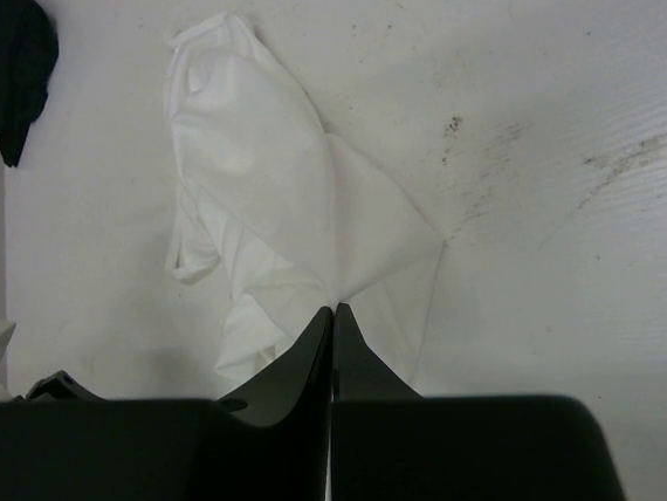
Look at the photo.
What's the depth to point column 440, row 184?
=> Approximately 0.236 metres
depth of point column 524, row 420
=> Approximately 0.032 metres
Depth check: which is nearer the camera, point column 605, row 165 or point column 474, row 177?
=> Point column 605, row 165
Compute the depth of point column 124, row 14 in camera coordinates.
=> Approximately 0.477 metres
